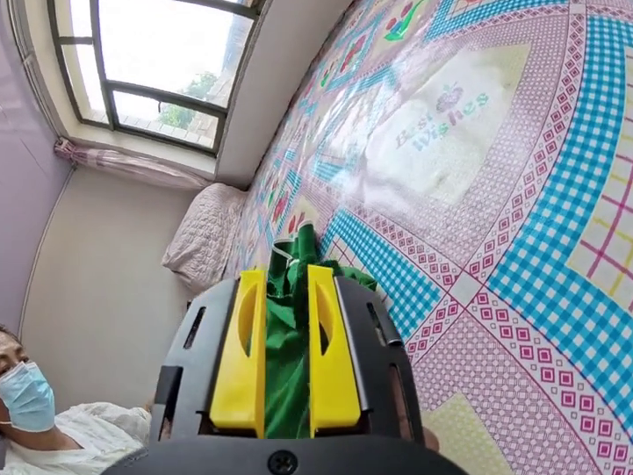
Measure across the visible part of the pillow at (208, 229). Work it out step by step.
Real span ≈ 104.3 cm
Endpoints: (185, 283), (228, 186)
Span in pixels = sqrt((228 - 185)^2 + (283 - 186)^2) = 106 px
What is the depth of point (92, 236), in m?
2.164
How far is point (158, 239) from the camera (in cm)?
245.3
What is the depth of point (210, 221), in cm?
224.5
